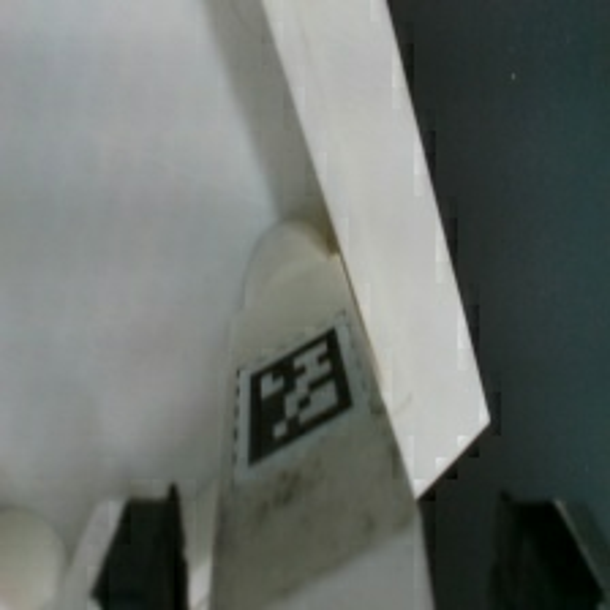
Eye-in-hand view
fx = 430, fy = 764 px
Input: Report the depth value at the surface at (521, 243).
(A) 35 centimeters
(B) 11 centimeters
(C) 24 centimeters
(D) 16 centimeters
Output: (D)
Input: Find which of the surface at (66, 287) and the surface at (317, 434) lies farther from the camera.
(A) the surface at (317, 434)
(B) the surface at (66, 287)
Output: (B)
Input: Does the surface at (360, 573) appear deeper in the image than the surface at (17, 480)?
(A) No
(B) Yes
Output: (A)
Input: Tell me the distance from the viewpoint to the surface at (20, 208).
(A) 7 centimeters
(B) 4 centimeters
(C) 13 centimeters
Output: (C)
Input: Give me the depth of the surface at (415, 145).
(A) 12 centimeters
(B) 7 centimeters
Output: (A)
Input: Straight-line distance, the surface at (17, 480) to the surface at (360, 573)?
(A) 14 centimeters
(B) 7 centimeters
Output: (A)
